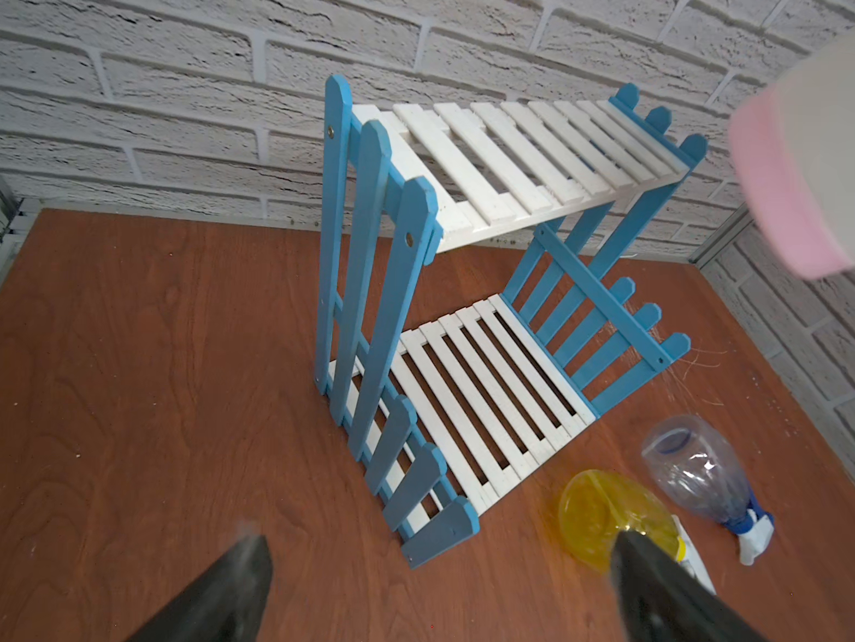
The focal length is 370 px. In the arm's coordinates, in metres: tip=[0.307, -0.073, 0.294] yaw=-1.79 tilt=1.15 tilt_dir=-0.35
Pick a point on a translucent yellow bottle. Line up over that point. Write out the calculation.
Translucent yellow bottle: at (603, 504)
Going straight down, the gripper lands at: (350, 616)
Error right in the picture ≈ 0.218 m
Error up in the picture ≈ 0.080 m
Picture right, in the arm's axes = (cos(yaw), sin(yaw)) = (cos(-1.79), sin(-1.79)) = (-0.217, -0.976)
Picture up, in the arm's axes = (-sin(yaw), cos(yaw)) = (0.976, -0.217)
Move = error right × picture right + error up × picture up = 0.218 × (-0.217, -0.976) + 0.080 × (0.976, -0.217) = (0.031, -0.230) m
Target = tip + move = (0.307, -0.073) + (0.031, -0.230) = (0.338, -0.303) m
Length of the move = √(0.031² + (-0.230)²) = 0.232 m
Already lined up (within 0.02 m)? 0.232 ≥ 0.02, so no
